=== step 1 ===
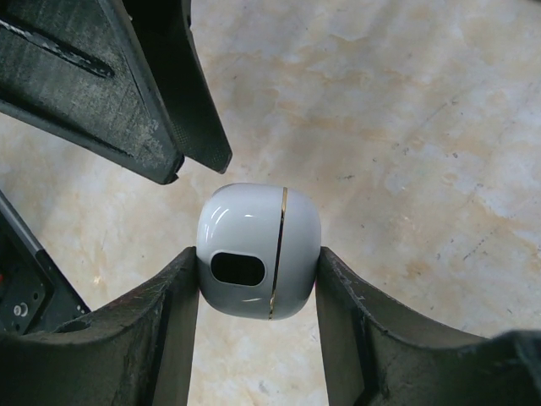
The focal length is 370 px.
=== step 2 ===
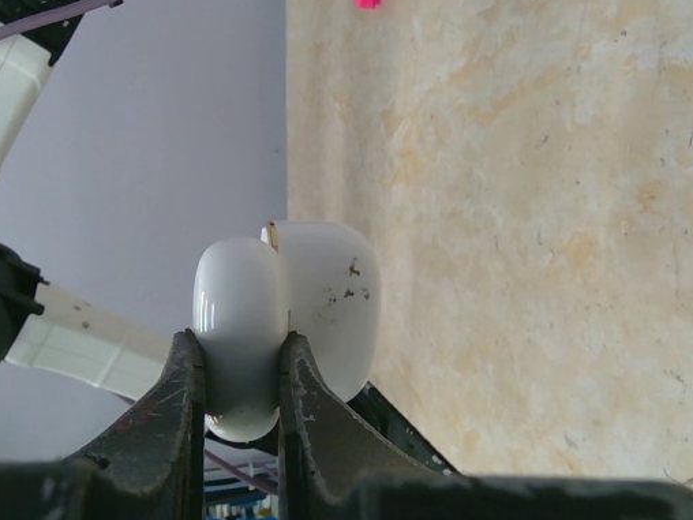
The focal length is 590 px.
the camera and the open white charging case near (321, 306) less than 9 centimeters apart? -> No.
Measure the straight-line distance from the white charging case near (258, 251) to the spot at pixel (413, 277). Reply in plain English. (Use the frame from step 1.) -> Estimated: 13.7 centimeters.
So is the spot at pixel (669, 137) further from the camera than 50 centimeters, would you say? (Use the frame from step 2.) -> No.
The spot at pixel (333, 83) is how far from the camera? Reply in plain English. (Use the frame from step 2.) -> 61.6 centimeters from the camera.
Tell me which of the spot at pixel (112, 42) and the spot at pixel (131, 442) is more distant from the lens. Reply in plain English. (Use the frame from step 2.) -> The spot at pixel (112, 42), I'd say.
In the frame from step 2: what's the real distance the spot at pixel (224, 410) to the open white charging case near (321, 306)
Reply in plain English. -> approx 6.3 centimeters
